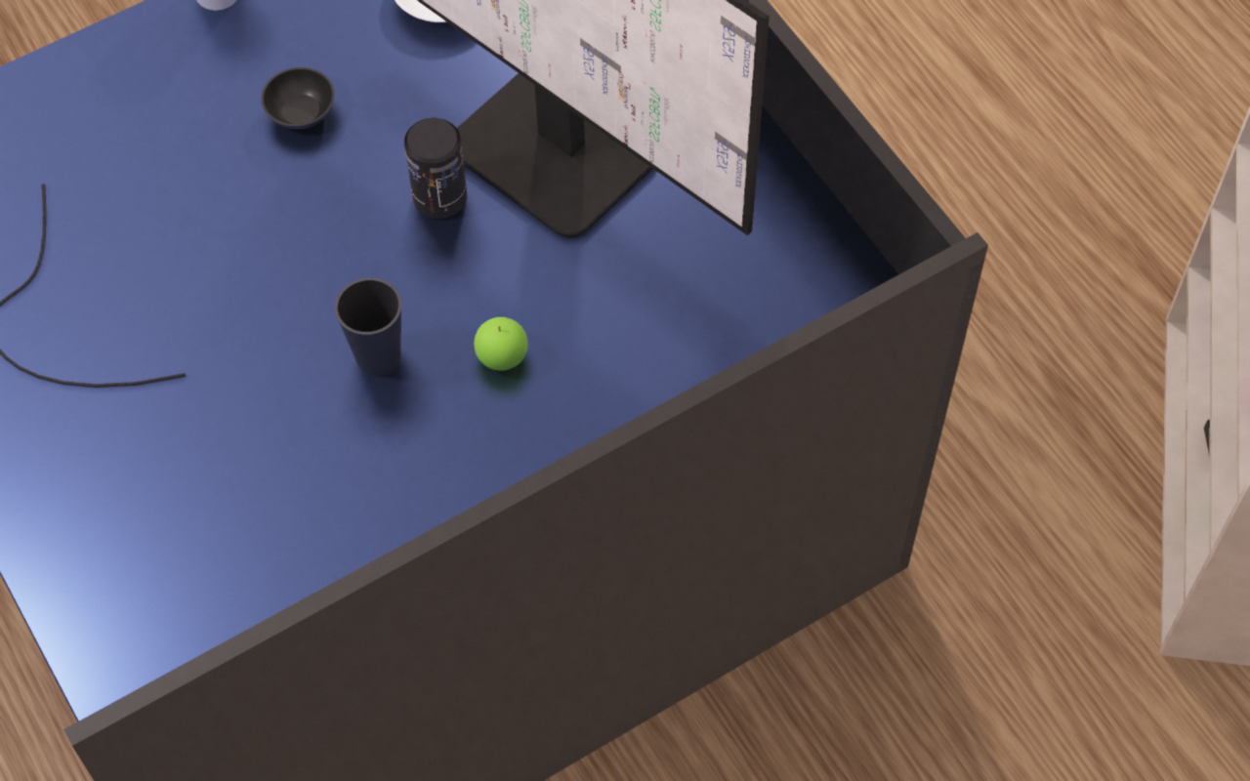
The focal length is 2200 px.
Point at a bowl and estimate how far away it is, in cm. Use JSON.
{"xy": [298, 98], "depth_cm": 274.5}
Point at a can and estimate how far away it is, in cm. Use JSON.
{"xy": [436, 168], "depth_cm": 256.3}
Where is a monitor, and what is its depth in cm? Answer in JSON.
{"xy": [627, 88], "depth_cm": 244.9}
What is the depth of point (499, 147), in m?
2.698
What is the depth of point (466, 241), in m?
2.642
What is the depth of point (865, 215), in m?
2.619
